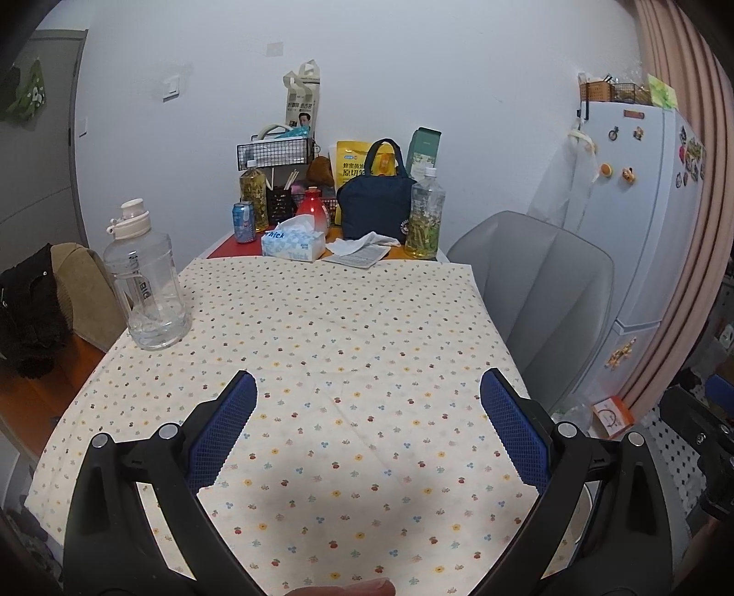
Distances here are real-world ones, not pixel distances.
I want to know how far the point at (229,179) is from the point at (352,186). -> roughly 22.6 inches
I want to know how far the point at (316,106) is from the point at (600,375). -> roughly 61.5 inches
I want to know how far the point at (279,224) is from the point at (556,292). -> roughly 27.0 inches
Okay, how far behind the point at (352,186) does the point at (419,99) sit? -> roughly 4.9 inches
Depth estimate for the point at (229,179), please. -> roughly 37.7 inches
